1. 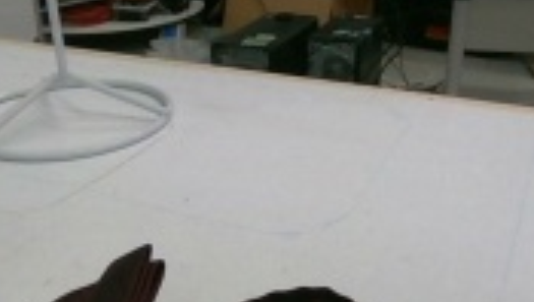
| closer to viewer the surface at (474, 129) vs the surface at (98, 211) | surface at (98, 211) |
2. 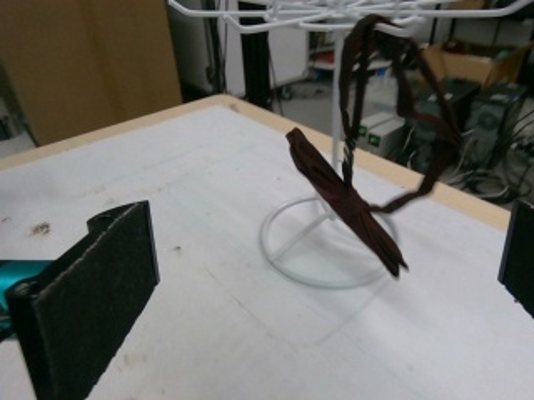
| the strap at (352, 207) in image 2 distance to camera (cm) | 24.6 |
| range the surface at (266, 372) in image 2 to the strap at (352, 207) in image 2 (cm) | 12.8 |
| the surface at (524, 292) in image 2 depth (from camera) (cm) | 8.0 |
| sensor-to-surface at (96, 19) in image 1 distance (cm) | 275.9 |
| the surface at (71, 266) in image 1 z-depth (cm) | 26.9 |
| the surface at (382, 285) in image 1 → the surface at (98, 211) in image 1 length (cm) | 13.8 |
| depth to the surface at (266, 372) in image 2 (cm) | 24.8 |
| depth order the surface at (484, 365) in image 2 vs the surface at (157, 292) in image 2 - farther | surface at (157, 292) in image 2 |
